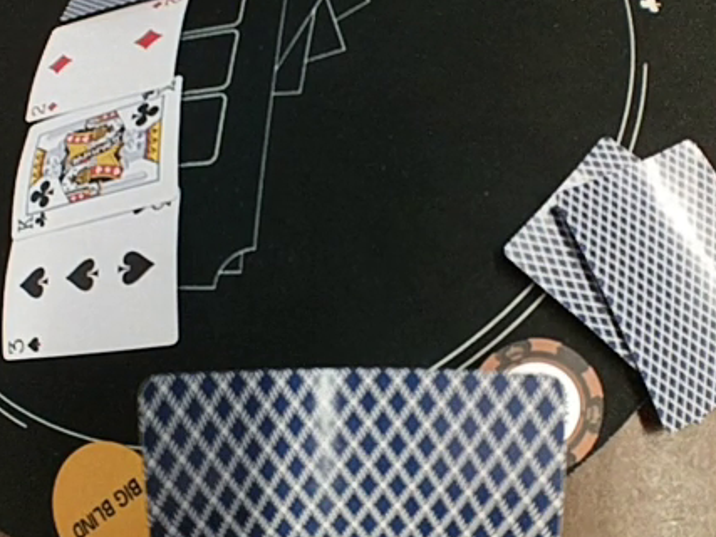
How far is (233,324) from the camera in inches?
7.35

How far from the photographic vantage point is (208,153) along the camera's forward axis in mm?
210

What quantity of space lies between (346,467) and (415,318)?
11.4 centimetres

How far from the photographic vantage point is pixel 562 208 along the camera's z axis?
17.2cm

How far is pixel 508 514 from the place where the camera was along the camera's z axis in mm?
67

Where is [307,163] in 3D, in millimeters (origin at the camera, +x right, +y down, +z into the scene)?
(-18, -38, 201)

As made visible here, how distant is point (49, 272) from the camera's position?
206mm

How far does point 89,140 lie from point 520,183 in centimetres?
17.9

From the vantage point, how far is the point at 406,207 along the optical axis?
0.189m

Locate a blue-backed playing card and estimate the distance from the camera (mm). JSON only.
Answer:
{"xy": [358, 509], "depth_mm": 64}

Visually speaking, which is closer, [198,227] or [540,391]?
[540,391]

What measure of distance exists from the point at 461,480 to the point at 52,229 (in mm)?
208

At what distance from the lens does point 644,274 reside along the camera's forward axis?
0.161 metres

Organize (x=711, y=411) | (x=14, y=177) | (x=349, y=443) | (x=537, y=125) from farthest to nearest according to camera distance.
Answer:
(x=14, y=177) > (x=537, y=125) > (x=711, y=411) > (x=349, y=443)

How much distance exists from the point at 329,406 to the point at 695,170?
6.56 inches

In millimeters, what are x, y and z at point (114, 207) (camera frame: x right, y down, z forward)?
(-97, -24, 210)

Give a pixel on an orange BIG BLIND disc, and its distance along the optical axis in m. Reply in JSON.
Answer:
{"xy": [101, 509], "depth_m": 0.170}

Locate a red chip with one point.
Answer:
(577, 391)

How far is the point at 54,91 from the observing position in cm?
23.9

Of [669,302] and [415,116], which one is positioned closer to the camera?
[669,302]
